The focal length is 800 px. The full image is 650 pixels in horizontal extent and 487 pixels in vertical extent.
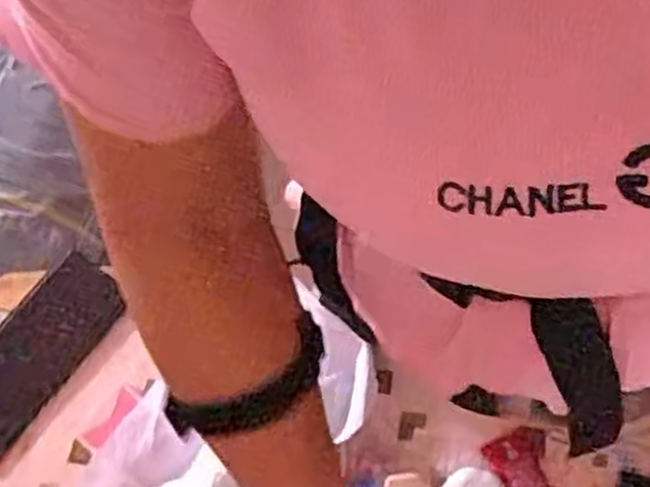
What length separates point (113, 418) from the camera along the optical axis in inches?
25.55

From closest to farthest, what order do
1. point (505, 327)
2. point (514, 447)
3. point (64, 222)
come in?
point (505, 327), point (514, 447), point (64, 222)

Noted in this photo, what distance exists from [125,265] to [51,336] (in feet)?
1.15

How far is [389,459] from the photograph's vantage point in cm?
63.4

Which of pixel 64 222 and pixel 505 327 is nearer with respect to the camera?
pixel 505 327

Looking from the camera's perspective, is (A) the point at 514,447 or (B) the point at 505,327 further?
(A) the point at 514,447

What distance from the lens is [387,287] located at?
421 millimetres

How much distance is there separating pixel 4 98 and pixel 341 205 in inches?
35.78

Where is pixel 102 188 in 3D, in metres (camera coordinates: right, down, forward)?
(-0.098, -0.026, 0.374)

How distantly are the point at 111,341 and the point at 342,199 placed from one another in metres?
0.44

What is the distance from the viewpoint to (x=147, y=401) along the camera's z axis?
0.64 m

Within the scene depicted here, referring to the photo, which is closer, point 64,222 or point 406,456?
point 406,456

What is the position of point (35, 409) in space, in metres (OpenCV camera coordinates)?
(-0.226, 0.128, 0.695)

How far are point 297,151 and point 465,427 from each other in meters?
0.39

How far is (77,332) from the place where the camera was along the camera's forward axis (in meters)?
0.71

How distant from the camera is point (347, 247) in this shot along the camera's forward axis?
422mm

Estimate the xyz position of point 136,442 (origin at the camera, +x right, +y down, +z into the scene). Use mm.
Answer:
(-133, 141, 629)

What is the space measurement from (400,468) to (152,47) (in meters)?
0.44

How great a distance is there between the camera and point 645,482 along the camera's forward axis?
1.927 feet

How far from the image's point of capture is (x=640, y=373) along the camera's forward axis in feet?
1.29

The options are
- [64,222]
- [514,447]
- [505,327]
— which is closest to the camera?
[505,327]

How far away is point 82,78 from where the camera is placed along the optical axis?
28.8cm

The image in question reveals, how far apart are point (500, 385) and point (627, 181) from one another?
22.7 cm
